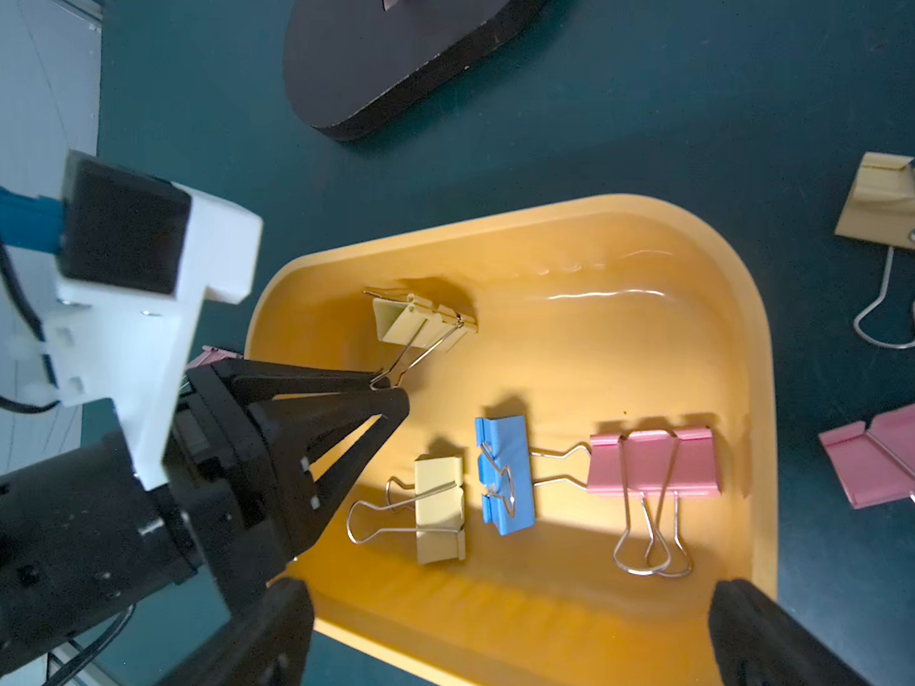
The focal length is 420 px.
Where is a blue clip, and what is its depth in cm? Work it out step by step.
Position in the image: (504, 470)
Edges: (479, 478), (531, 473)
Size in pixels = sqrt((531 - 479)^2 + (478 - 473)^2) = 52 px
Real size: about 2.7 cm
Distance from the camera = focal length * real size / size in pixels = 420 * 2.7 / 52 = 21.8 cm
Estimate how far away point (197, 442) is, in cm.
14.9
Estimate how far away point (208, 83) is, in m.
0.403
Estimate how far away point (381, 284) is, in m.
0.231
